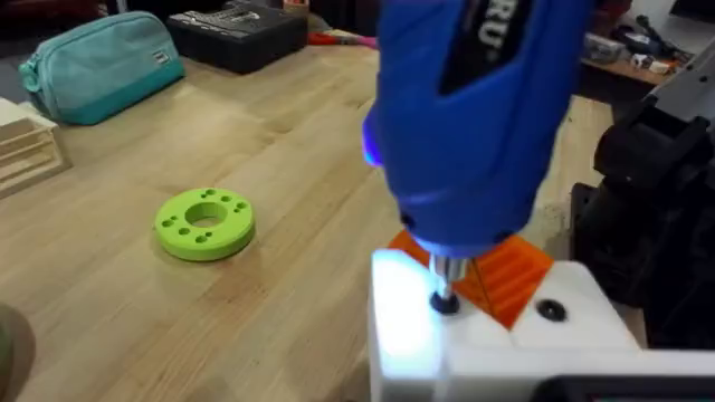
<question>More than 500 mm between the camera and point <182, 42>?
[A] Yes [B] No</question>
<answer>[A] Yes</answer>
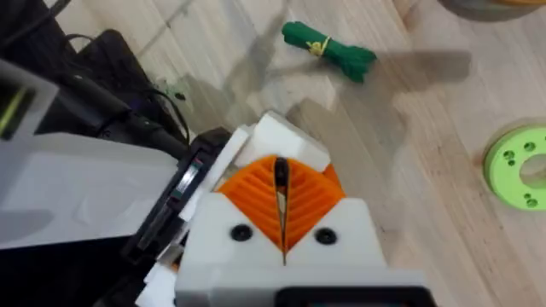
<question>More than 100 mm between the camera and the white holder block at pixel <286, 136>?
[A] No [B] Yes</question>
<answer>[B] Yes</answer>
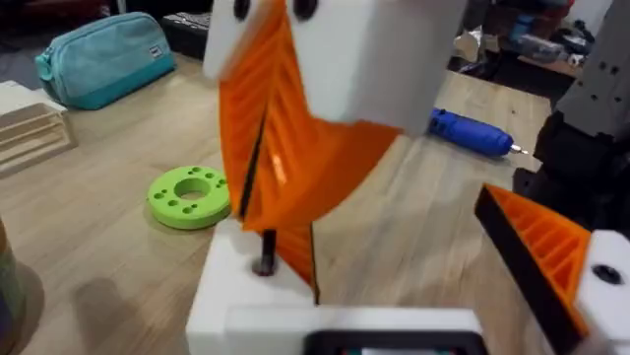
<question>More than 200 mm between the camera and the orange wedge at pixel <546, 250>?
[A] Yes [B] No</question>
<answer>[B] No</answer>
